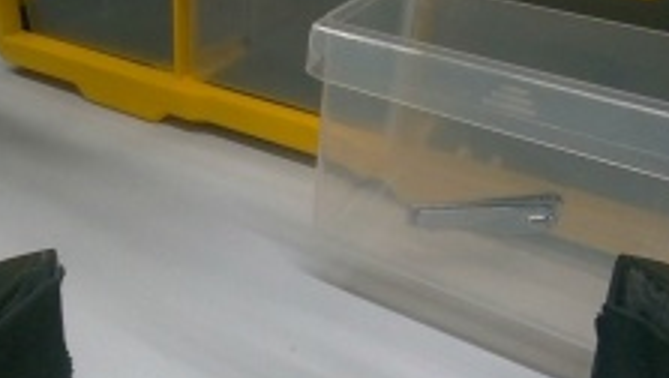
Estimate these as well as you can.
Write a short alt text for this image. Gripper facing a clear bin with a small metal object
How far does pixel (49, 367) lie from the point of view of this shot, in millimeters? ~81 mm
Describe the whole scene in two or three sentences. A clear plastic container stands on a white surface, with a small silver metal object that looks like a nail clipper visible through its side. Behind it on the left is a yellow frame with dark, see-through panels. The dark tips of a gripper show at the lower left and lower right edges.
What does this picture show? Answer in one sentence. It shows a transparent plastic bin with what looks like a silver nail clipper seen through its wall, next to a yellow-framed structure on a white surface, with two dark gripper fingers in the foreground.
